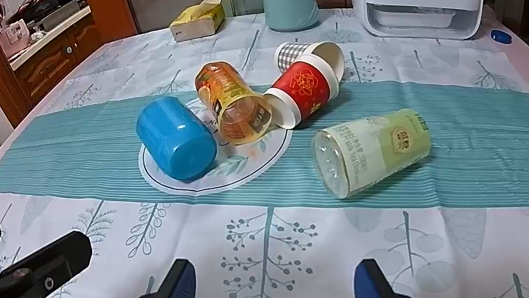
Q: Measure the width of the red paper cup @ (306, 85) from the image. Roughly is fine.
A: 6 cm.
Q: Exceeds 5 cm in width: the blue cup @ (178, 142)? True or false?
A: True.
